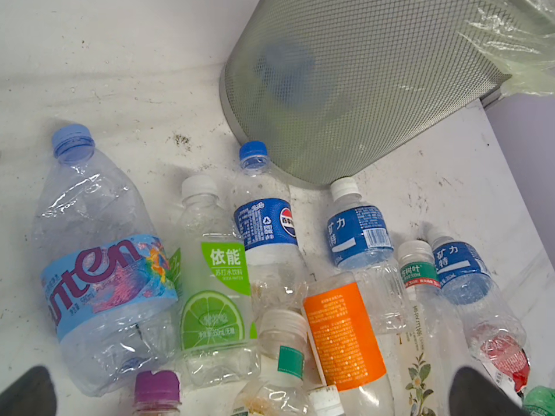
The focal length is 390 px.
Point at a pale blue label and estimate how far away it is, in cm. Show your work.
Location: (357, 234)
Edges: (327, 242), (385, 225)
Span in pixels = sqrt((385 - 327)**2 + (242 - 225)**2) = 60 px
Actual span ~ 6.4 cm
Distance from the camera = focal length * actual span / span in pixels = 390 * 6.4 / 60 = 41.6 cm
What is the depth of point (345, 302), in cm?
35.2
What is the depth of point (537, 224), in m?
0.803
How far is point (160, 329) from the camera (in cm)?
26.9
